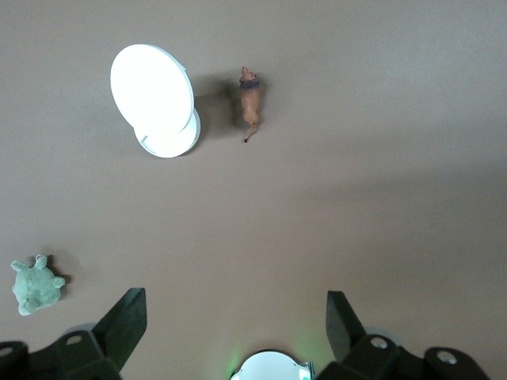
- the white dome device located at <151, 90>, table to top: 0.227 m.
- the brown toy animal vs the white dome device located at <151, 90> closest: The white dome device.
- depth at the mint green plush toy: 0.628 m.
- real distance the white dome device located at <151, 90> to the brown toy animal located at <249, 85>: 0.183 m.
